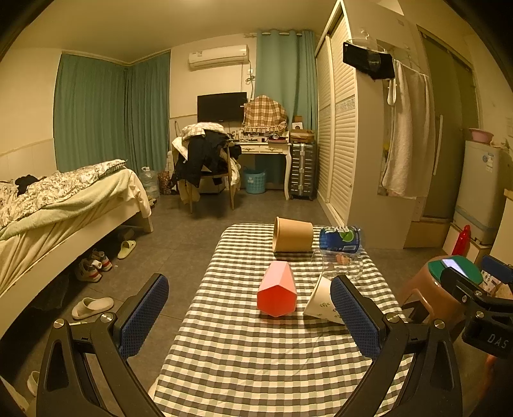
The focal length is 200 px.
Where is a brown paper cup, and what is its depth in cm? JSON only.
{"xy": [291, 235], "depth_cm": 44.6}
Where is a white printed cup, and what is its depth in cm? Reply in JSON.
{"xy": [319, 306], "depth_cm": 25.9}
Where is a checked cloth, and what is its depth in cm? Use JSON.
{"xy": [234, 359], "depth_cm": 22.4}
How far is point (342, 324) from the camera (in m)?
0.266
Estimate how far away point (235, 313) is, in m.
0.306
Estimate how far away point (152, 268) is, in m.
1.201
